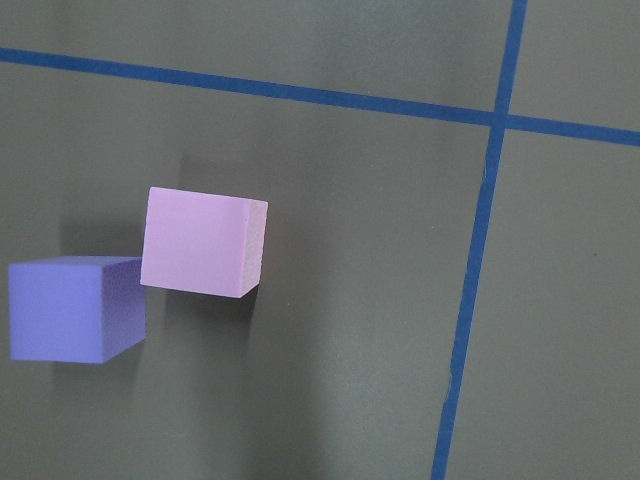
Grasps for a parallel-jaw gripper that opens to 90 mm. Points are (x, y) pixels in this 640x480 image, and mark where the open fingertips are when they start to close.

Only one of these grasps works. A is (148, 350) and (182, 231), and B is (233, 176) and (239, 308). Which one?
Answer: B

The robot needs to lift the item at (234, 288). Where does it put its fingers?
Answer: [[185, 298], [220, 175]]

